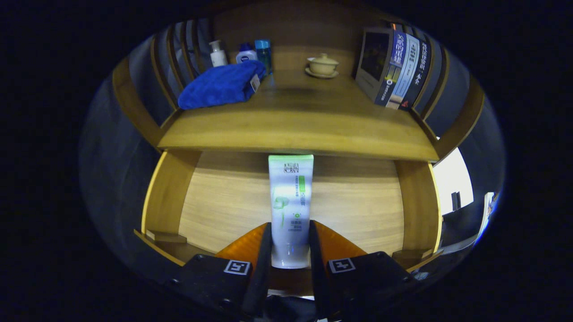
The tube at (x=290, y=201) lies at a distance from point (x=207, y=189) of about 26.6 centimeters.
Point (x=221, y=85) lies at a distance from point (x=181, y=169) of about 23.5 centimeters.
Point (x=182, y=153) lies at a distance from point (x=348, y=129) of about 35.5 centimeters.
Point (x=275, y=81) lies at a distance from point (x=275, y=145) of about 25.4 centimeters.
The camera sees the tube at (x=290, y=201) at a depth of 13.1 centimeters.
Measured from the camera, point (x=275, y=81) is 32.0 centimeters away.
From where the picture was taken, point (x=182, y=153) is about 27.7 centimeters away.
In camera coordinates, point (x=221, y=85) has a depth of 21.5 centimeters.
